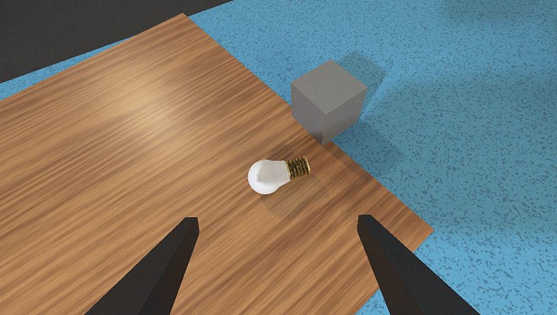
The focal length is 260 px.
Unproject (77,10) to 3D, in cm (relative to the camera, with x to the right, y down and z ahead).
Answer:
(-143.2, -104.9, 187.4)

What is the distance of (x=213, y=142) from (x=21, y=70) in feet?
6.832

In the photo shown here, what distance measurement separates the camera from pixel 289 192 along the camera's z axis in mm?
176

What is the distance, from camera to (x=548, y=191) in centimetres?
16.6

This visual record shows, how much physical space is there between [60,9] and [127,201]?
250.7 centimetres

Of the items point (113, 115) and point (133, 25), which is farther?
point (133, 25)

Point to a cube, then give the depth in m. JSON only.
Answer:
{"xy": [326, 101], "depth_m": 0.168}

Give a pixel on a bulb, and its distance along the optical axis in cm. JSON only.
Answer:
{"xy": [276, 173], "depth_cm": 16.3}

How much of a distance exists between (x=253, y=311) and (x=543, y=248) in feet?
0.548

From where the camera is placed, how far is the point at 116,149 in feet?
0.670

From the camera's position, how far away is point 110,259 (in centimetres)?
16.2

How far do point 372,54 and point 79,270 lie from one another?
0.274 metres

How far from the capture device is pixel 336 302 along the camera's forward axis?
142mm

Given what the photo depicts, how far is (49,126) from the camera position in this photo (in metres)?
0.221

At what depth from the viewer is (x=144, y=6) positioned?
183.6 centimetres

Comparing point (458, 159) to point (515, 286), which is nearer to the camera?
point (515, 286)

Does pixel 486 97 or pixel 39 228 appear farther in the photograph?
pixel 486 97

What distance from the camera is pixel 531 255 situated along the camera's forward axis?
0.486ft

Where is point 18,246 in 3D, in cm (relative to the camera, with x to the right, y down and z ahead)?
(-16.8, 5.7, 17.0)
